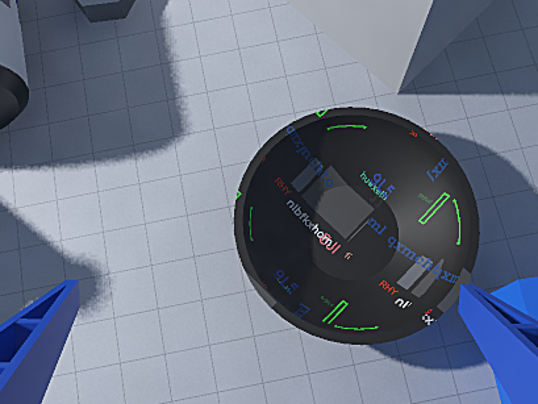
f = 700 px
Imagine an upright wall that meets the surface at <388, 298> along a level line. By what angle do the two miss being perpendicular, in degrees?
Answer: 37
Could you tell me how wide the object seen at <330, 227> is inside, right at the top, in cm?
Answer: 7.7
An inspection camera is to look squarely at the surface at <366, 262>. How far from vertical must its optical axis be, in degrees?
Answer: 0
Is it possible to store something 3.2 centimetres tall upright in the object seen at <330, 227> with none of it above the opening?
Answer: no
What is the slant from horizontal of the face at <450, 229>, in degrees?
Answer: 46
